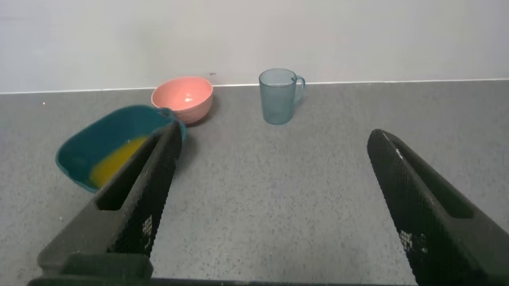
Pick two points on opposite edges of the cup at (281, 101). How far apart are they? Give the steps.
Physical size ≈ 13.1 cm
Opposite edges: (281, 68), (281, 124)
Size in pixels = 124 - 68 = 56 px
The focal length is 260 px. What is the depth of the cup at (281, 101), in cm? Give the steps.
Depth = focal length · physical size / size in pixels = 260 · 13.1 / 56 = 60.8 cm
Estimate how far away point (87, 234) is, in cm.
6.8
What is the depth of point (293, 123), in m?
0.628
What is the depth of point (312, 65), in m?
0.720
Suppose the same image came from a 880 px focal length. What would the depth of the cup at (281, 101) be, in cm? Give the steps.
Depth = focal length · physical size / size in pixels = 880 · 13.1 / 56 = 205.9 cm
